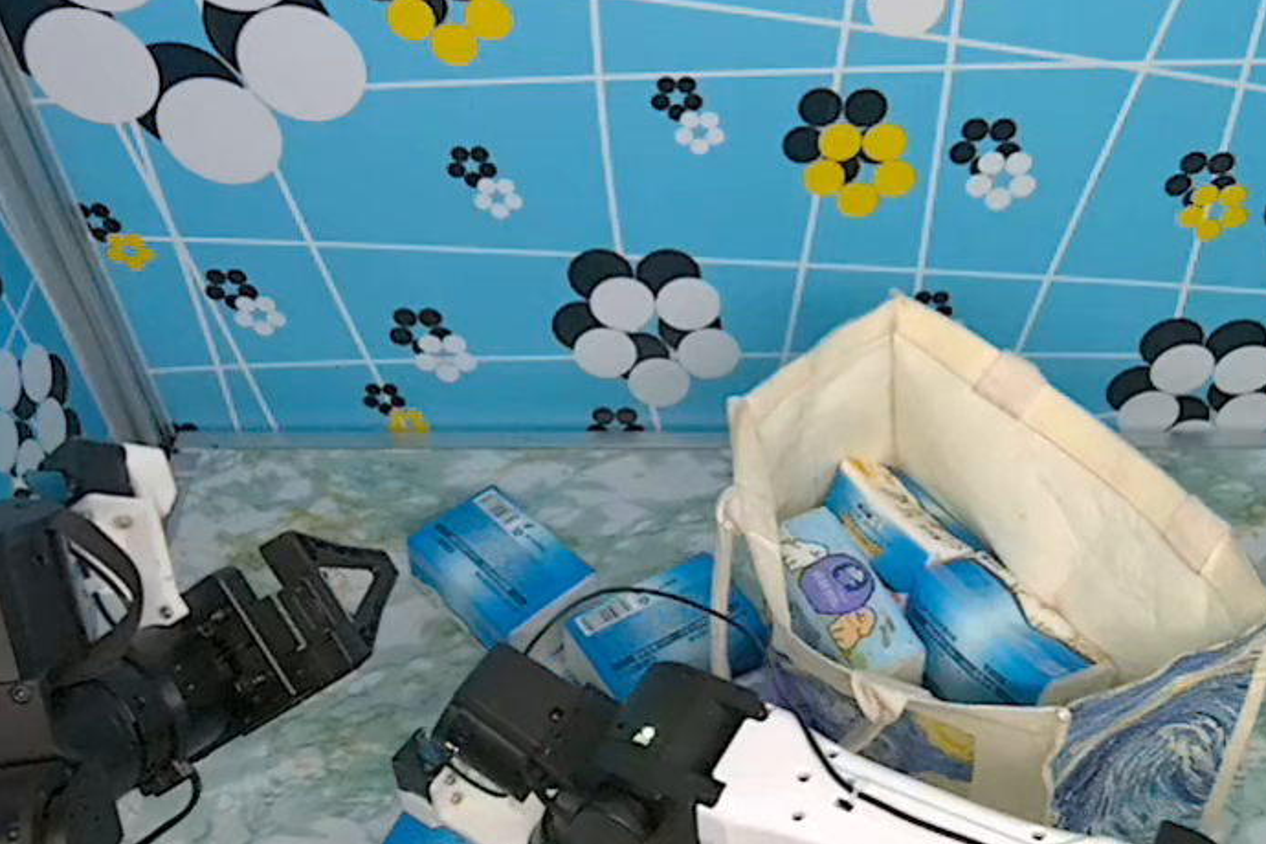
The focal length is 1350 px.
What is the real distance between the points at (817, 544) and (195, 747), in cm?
45.6
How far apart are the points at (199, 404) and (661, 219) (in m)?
0.47
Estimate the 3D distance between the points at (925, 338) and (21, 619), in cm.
61.6
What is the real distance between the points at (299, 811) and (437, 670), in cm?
15.1
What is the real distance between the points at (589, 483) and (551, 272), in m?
0.19
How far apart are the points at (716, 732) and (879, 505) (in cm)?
41.2
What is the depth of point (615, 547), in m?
1.16
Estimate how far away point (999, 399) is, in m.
0.90
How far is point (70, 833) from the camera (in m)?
0.44
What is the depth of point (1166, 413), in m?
1.26
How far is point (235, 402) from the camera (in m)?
1.24
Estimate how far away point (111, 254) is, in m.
1.11
